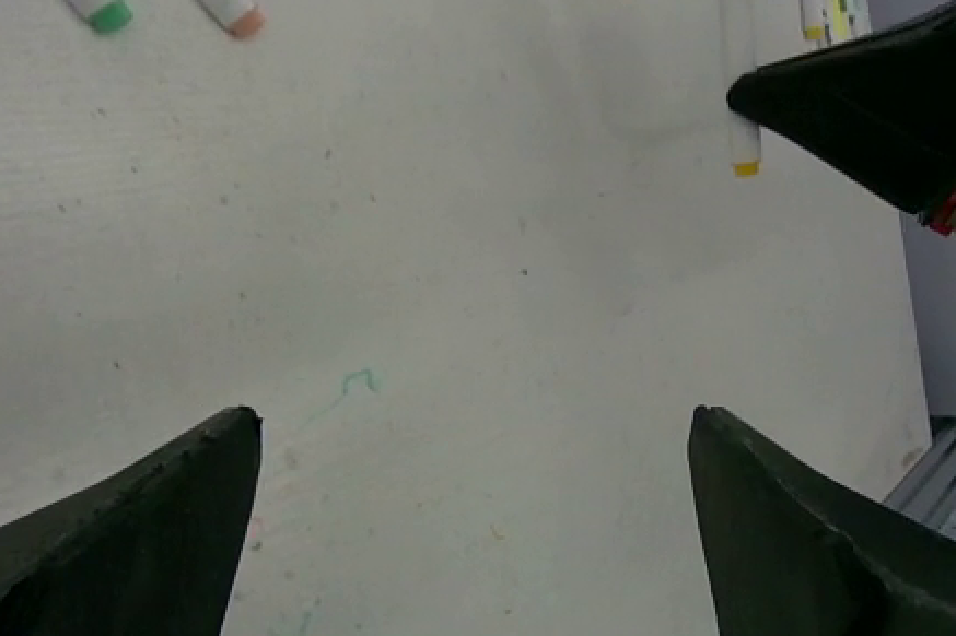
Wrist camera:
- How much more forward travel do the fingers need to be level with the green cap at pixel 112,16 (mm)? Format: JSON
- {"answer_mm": 137}
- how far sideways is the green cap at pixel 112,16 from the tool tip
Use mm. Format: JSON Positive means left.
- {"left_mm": 111}
